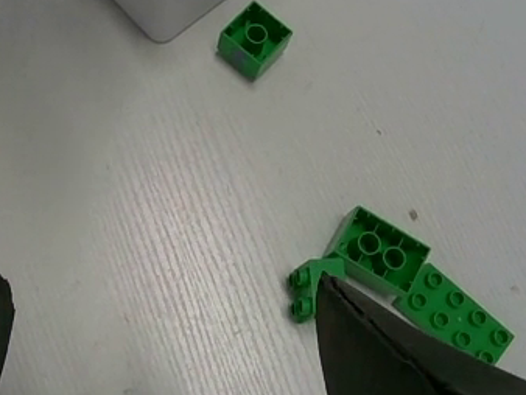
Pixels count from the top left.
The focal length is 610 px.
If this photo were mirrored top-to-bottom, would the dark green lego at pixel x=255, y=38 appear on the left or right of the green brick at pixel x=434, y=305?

left

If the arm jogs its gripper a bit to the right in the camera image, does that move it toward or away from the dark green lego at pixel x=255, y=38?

toward

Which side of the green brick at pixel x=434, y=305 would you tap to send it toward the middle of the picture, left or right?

right

